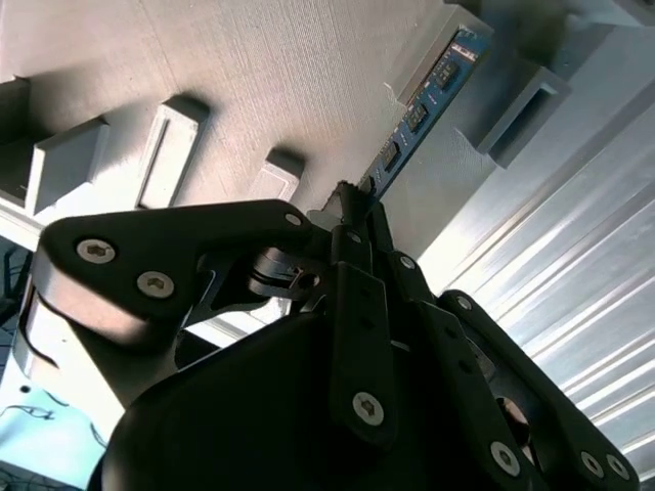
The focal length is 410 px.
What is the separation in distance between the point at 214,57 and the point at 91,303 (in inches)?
4.94

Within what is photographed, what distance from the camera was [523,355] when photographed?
0.111 meters

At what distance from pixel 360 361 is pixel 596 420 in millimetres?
280

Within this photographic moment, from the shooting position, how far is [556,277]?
0.213 meters

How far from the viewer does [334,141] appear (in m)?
0.177

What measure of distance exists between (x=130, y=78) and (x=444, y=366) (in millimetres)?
166

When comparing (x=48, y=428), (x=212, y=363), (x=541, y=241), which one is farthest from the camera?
(x=48, y=428)

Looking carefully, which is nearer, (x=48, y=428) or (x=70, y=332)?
(x=70, y=332)

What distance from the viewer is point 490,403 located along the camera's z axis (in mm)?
81

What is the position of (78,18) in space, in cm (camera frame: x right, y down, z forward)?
(-9.8, -8.8, 15.8)

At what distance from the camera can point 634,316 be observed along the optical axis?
22.3cm

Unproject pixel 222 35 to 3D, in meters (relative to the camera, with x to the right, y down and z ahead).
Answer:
(-0.041, -0.081, 0.158)

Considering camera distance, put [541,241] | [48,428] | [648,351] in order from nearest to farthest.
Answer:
[541,241] → [648,351] → [48,428]

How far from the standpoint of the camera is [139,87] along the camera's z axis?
0.558 feet

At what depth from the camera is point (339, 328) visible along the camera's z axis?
81 mm

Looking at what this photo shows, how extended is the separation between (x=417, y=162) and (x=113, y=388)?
0.148m

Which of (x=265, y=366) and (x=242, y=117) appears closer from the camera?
(x=265, y=366)

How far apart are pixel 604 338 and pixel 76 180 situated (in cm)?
29.1

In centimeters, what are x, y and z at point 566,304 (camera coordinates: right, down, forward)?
(13.2, 3.4, 22.1)

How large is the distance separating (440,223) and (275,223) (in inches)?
4.29

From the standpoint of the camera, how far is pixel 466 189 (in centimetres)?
18.5

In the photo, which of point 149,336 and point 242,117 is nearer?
point 149,336

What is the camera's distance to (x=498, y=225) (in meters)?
0.199
